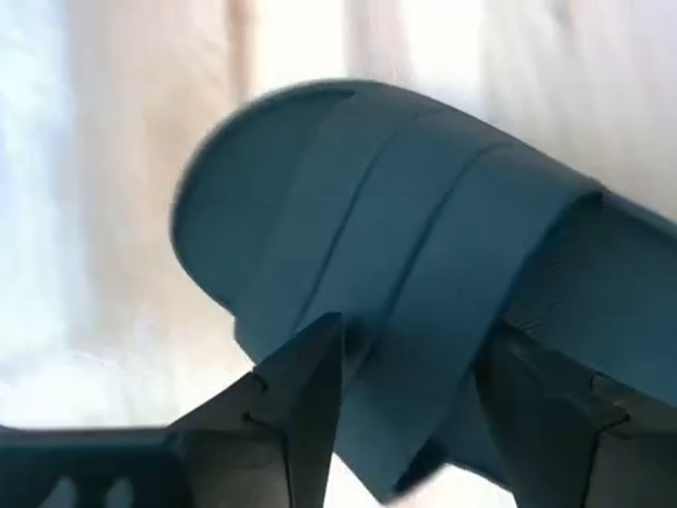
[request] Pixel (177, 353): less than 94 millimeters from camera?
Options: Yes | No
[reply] No
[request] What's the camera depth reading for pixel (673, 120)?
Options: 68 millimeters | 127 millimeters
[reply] 127 millimeters
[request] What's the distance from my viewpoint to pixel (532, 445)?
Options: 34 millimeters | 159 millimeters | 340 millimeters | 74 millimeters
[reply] 74 millimeters
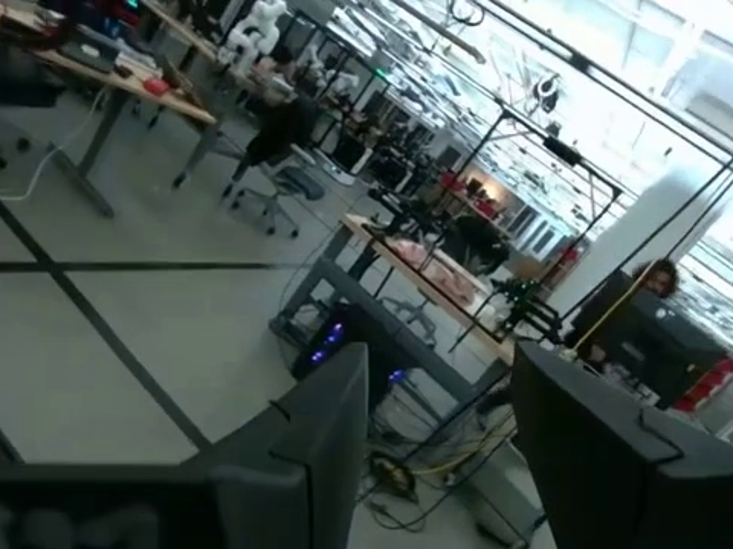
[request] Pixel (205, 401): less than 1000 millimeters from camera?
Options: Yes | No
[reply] No
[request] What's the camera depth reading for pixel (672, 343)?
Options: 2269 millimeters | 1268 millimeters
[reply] 2269 millimeters
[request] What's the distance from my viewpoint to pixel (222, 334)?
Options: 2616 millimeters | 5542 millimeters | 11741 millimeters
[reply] 2616 millimeters
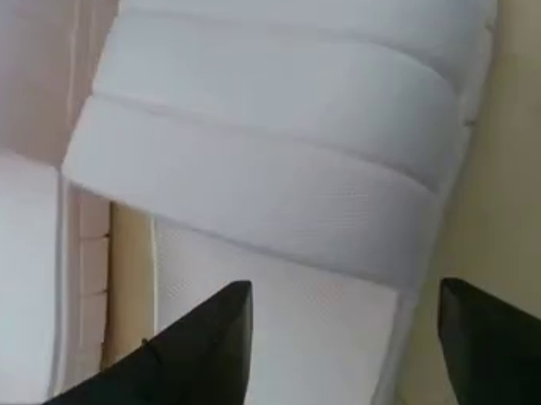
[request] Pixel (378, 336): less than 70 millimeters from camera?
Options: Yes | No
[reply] No
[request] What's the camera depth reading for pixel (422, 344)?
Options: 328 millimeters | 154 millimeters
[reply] 154 millimeters
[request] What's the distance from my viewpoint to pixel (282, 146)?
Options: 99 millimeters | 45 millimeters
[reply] 99 millimeters
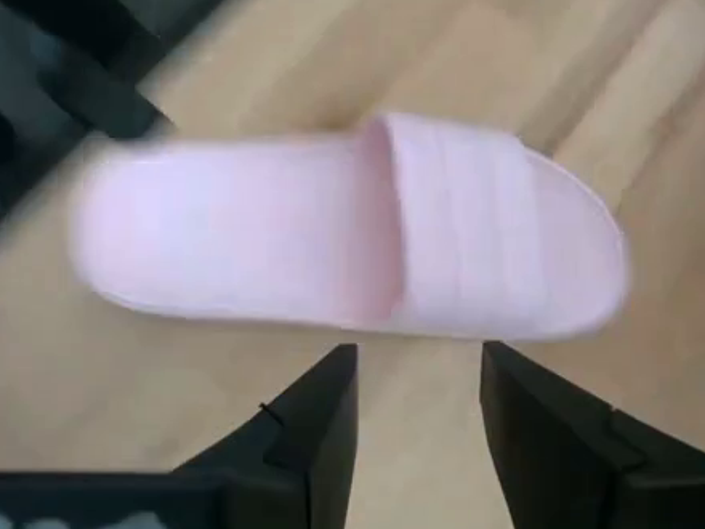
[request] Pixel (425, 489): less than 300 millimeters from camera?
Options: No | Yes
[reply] Yes
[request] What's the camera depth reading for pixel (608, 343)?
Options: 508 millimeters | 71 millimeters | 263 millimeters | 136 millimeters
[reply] 263 millimeters
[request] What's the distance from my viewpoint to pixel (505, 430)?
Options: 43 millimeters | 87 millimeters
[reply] 87 millimeters
